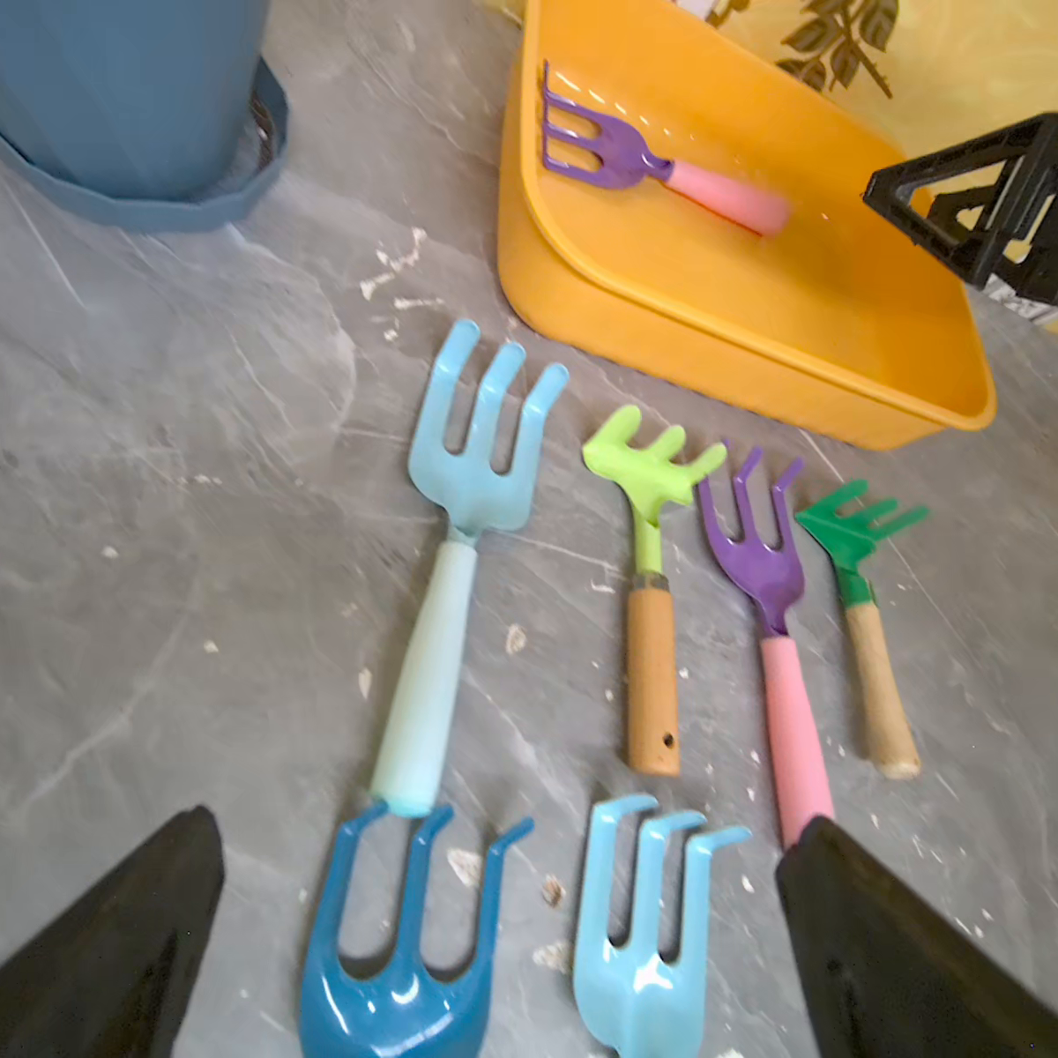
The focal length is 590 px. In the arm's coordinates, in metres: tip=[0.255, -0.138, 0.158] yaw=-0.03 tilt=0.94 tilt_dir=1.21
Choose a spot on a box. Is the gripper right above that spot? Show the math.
Box: at (695, 337)
Going straight down, the gripper lands at: (327, 810)
Gap right in the picture ≈ 0.156 m
Gap up in the picture ≈ 0.208 m
Picture right, in the arm's axes = (cos(yaw), sin(yaw)) = (cos(-0.03), sin(-0.03)) = (1.000, -0.030)
Picture up, in the arm's axes = (-sin(yaw), cos(yaw)) = (0.030, 1.000)
Move = gap right * picture right + gap up * picture up = 0.156 * (1.000, -0.030) + 0.208 * (0.030, 1.000) = (0.162, 0.203) m
Goal = tip + move = (0.255, -0.138) + (0.162, 0.203) = (0.417, 0.065) m
Length of the move = sqrt(0.162^2 + 0.203^2) = 0.260 m
Lined up (within 0.02 m)? 0.260 >= 0.02, so no
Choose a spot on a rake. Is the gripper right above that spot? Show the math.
Rake: at (646, 169)
Going straight down, the gripper lands at: (327, 810)
Gap right in the picture ≈ 0.176 m
Gap up in the picture ≈ 0.376 m
Picture right, in the arm's axes = (cos(yaw), sin(yaw)) = (cos(-0.03), sin(-0.03)) = (1.000, -0.030)
Picture up, in the arm's axes = (-sin(yaw), cos(yaw)) = (0.030, 1.000)
Move = gap right * picture right + gap up * picture up = 0.176 * (1.000, -0.030) + 0.376 * (0.030, 1.000) = (0.187, 0.371) m
Goal = tip + move = (0.255, -0.138) + (0.187, 0.371) = (0.442, 0.233) m
Length of the move = sqrt(0.187^2 + 0.371^2) = 0.415 m
Lined up (within 0.02 m)? 0.415 >= 0.02, so no
